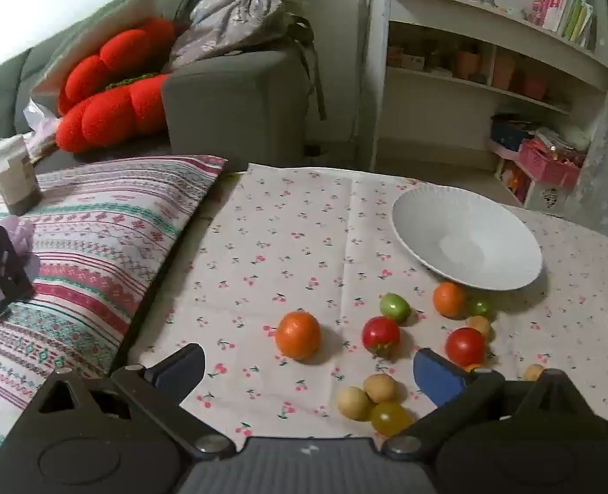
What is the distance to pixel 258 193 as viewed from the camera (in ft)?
1.67

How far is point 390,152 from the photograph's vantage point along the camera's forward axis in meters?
1.41

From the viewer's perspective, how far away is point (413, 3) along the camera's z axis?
0.70 meters

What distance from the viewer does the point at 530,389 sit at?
0.07m

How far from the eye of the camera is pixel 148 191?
40.4 centimetres

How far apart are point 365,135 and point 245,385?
1.02 meters

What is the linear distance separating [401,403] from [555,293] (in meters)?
0.28

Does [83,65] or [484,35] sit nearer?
[83,65]

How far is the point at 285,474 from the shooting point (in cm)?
4.8

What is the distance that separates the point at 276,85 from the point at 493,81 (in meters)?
1.00

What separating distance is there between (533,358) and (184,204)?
0.47 meters

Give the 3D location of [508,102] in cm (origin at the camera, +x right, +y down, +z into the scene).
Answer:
(94.4, -70.0, 118.8)

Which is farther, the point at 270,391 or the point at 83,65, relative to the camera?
the point at 83,65

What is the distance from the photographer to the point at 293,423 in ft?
0.76

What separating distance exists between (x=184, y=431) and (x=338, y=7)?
1359 millimetres

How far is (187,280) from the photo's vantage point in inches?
14.32

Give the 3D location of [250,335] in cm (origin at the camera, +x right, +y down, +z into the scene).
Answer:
(-5.2, 8.5, 30.6)

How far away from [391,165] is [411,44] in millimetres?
546

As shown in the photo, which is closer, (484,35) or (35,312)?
(35,312)

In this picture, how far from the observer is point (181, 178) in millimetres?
451

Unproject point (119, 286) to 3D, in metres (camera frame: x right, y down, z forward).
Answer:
(-0.185, 0.036, 0.287)

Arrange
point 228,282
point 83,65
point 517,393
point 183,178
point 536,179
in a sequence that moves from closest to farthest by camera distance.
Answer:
point 517,393 < point 228,282 < point 183,178 < point 83,65 < point 536,179

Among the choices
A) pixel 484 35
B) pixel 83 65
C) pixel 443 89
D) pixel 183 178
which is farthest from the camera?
pixel 443 89
